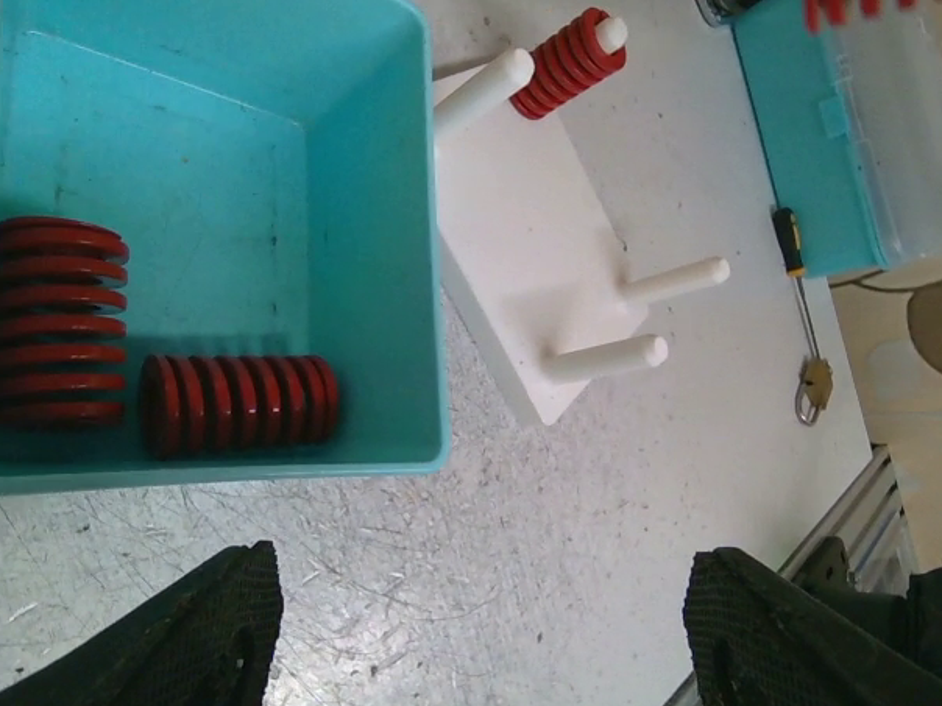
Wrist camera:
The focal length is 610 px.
For the next grasp on the teal bin at pixel (244, 128), shift left or shift right? left
How far does the hand need to go straight ahead to be even with the teal bin at pixel (244, 128), in cm? Roughly is fine. Leave out the unit. 16
How far does the hand have to reach forward to get level with the large red spring at pixel (52, 376), in cm? Roughly is fine. Leave out the unit. 6
Is the target, the large red spring at pixel (52, 376), left or right of where the fingers are? left
In the wrist cam, what up/down offset separates the end effector's pointing axis from the teal bin at pixel (244, 128), in cm? Roughly is fine. Leave out the unit. Use signs: + is down. -6
